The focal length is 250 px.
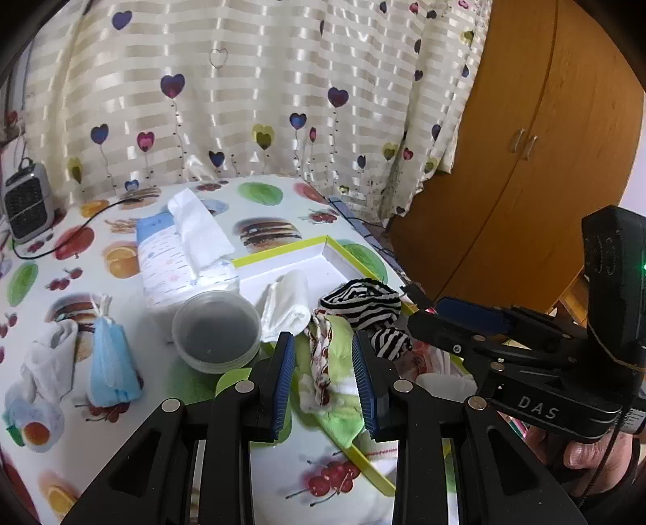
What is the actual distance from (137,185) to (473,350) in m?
0.65

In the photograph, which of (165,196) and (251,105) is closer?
(165,196)

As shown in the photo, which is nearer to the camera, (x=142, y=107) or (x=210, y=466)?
(x=210, y=466)

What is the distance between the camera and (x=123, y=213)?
321 mm

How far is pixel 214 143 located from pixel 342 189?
0.48 metres

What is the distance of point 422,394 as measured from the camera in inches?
2.79

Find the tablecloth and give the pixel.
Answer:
(61, 259)

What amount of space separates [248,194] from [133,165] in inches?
12.11

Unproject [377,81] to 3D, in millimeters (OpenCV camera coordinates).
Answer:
(171, -595, 583)

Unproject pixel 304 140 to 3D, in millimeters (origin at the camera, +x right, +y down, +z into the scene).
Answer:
(-49, -366, 609)

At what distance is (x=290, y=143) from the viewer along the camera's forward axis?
599 mm

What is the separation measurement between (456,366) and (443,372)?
4.8 centimetres

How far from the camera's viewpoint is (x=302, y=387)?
14.9 cm

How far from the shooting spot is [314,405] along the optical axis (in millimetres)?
138

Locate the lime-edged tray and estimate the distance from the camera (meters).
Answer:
(283, 251), 0.299 meters

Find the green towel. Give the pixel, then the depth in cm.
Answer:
[343, 364], 16.7 cm

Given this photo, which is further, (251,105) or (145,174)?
(251,105)

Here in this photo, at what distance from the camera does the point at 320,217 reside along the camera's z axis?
431 mm

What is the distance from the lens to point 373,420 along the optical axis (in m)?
0.07

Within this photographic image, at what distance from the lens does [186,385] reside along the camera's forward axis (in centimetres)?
17.9
